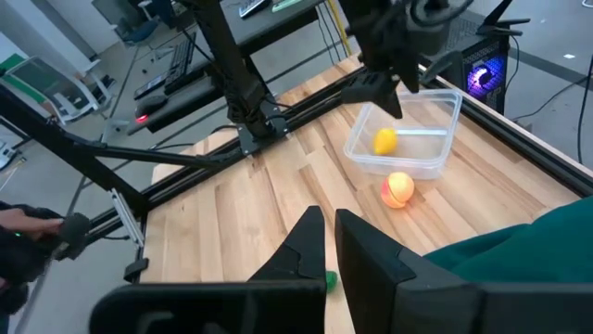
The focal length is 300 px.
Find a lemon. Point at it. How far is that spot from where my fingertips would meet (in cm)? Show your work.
Where the fingertips would meet: pixel (323, 220), depth ≈ 10.9 cm
Lemon: pixel (385, 137), depth ≈ 55.1 cm
Ahead = object depth - fingertip depth = 55.1 - 10.9 = 44.2 cm
Right of the fingertips ≈ 15.8 cm
Down from the fingertips ≈ -7.5 cm
Distance = sqrt(ahead^2 + right^2 + down^2) = sqrt(44.2^2 + 15.8^2 + (-7.5)^2) = 47.5 cm
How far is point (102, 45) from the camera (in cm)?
473.3
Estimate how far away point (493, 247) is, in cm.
34.7
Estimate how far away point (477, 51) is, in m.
0.959
